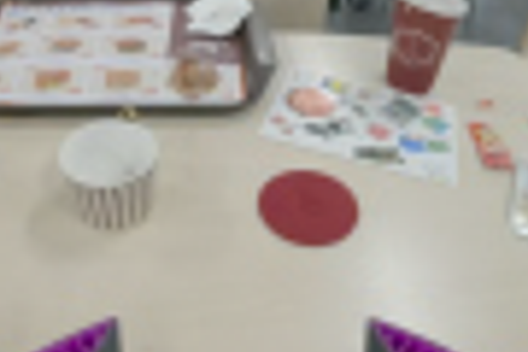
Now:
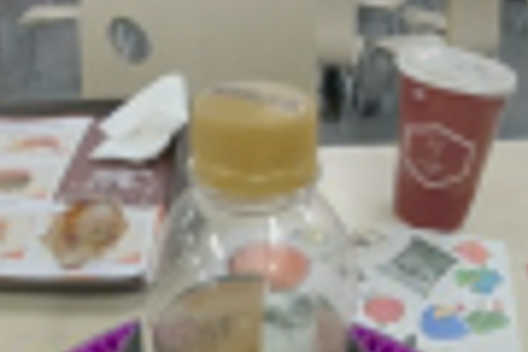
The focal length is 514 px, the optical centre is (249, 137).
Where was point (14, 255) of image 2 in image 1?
[151, 91]
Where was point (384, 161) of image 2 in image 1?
[379, 48]
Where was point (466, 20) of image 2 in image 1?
out of view
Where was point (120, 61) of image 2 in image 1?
out of view
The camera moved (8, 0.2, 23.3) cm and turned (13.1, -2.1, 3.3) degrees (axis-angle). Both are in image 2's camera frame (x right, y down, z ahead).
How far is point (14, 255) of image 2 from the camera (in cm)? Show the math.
Match in image 1: (151, 91)
Lens distortion: too large to triangulate
Depth by eye ≈ 33.2 cm
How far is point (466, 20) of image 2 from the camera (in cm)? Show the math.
Match in image 1: out of view, so can't triangulate
Depth by eye ≈ 169.0 cm
